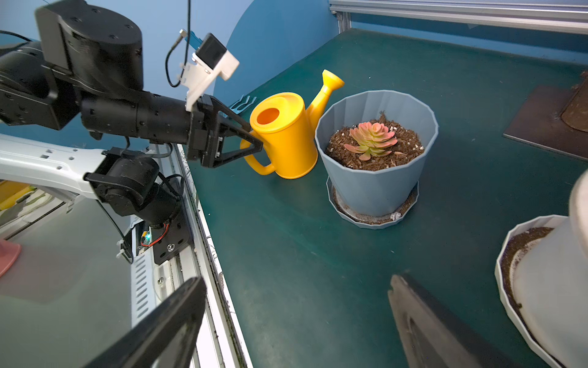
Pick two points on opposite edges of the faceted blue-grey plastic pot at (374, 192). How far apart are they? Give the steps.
True span ≈ 13.9 cm
Edge pixels: (318, 125), (422, 170)
Span in pixels = √((422 − 318)² + (170 − 125)²) = 113 px
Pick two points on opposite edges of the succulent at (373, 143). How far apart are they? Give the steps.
True span ≈ 5.9 cm
Edge pixels: (353, 128), (388, 154)
Span in pixels = √((388 − 353)² + (154 − 128)²) = 44 px
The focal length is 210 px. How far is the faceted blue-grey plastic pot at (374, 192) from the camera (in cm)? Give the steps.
Distance from the camera = focal length × true span / span in pixels = 210 × 13.9 / 113 = 25.8 cm
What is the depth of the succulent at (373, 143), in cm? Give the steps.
Distance from the camera = focal length × true span / span in pixels = 210 × 5.9 / 44 = 28.2 cm
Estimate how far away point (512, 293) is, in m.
0.222
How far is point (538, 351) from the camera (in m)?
0.193
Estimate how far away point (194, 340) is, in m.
0.085
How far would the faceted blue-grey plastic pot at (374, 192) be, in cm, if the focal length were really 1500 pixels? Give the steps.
Distance from the camera = focal length × true span / span in pixels = 1500 × 13.9 / 113 = 184.5 cm
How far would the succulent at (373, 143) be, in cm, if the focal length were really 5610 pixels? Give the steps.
Distance from the camera = focal length × true span / span in pixels = 5610 × 5.9 / 44 = 752.2 cm
